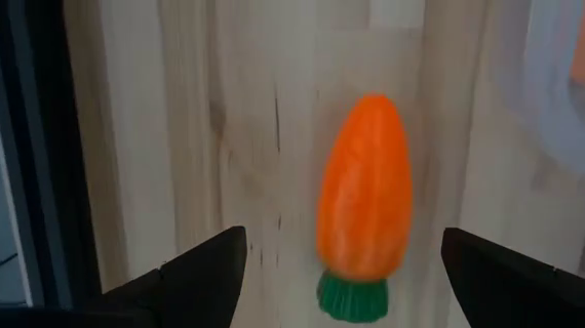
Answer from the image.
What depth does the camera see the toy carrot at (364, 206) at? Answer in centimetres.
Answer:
Approximately 12.1 cm.
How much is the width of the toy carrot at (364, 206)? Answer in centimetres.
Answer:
Approximately 3.6 cm.
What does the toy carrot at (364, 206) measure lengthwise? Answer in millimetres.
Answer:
Approximately 89 mm.
